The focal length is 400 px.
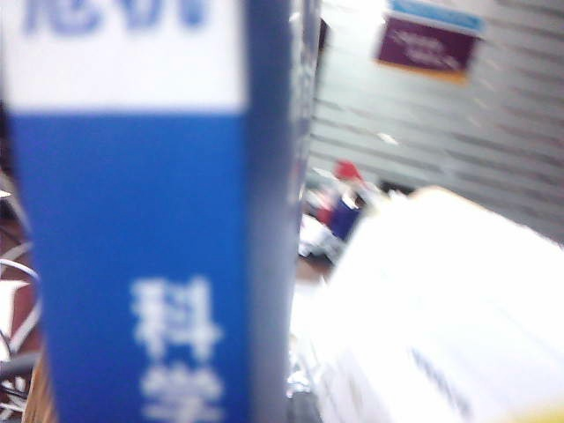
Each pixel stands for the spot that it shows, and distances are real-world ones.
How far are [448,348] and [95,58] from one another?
7.59 inches

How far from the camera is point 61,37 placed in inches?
1.90

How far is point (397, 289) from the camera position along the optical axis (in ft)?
0.77

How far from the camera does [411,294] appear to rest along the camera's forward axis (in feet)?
0.74

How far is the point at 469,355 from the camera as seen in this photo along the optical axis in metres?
0.18

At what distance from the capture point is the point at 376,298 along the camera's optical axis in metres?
0.24

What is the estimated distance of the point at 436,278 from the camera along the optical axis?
0.22m

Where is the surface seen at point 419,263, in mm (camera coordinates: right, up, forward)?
(77, -30, 237)

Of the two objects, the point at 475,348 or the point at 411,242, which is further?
the point at 411,242

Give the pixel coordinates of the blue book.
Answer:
(149, 256)

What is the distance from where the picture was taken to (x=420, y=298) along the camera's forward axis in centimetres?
22.0

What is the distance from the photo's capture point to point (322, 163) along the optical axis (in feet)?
4.79

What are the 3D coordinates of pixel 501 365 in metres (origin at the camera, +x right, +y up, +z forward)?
(0.091, -0.066, 0.172)

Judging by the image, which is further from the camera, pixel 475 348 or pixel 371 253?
pixel 371 253

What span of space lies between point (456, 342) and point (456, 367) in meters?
0.01

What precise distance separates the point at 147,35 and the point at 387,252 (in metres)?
0.23

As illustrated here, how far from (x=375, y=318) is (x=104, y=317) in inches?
7.73
